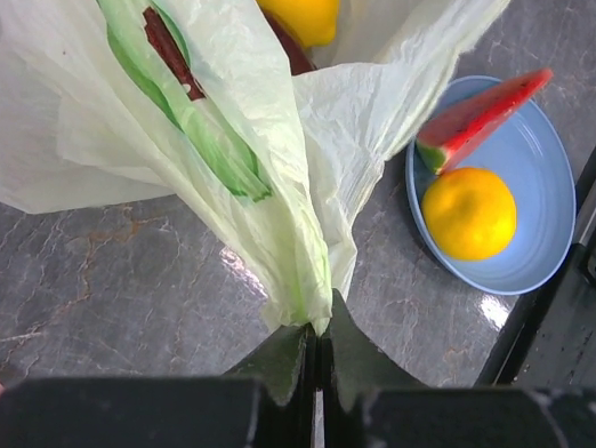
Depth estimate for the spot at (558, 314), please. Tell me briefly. That's 430 mm.
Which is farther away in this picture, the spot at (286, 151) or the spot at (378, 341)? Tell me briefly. The spot at (378, 341) is the farther one.
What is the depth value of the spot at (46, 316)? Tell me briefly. Roughly 270 mm from the viewpoint.
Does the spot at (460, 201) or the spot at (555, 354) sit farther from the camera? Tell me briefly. Looks like the spot at (555, 354).
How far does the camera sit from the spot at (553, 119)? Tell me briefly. Looks like 474 mm.
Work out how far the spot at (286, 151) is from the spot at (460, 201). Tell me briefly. Close to 229 mm.
